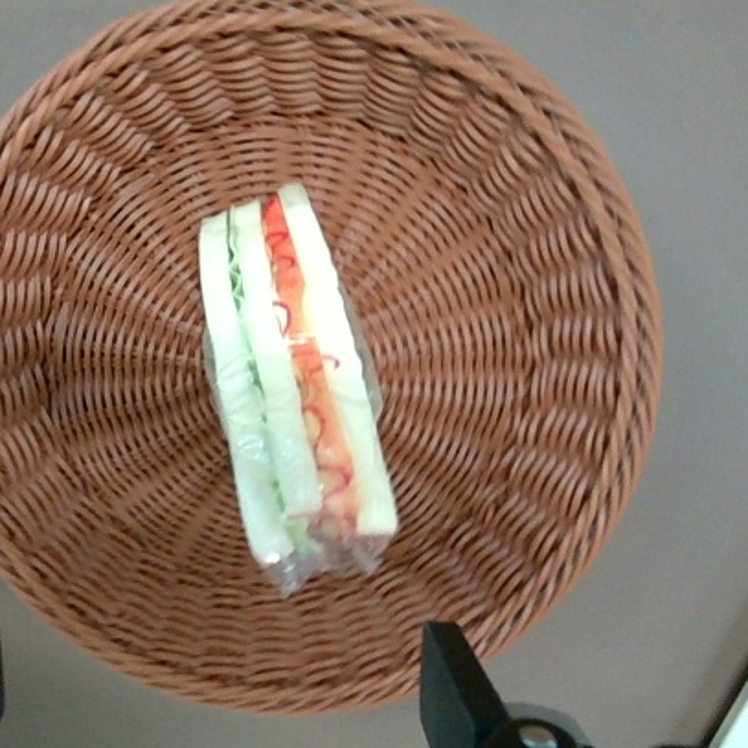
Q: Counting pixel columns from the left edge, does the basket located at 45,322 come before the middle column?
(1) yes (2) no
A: (1) yes
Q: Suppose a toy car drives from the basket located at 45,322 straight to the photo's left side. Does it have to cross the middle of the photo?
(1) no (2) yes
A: (1) no
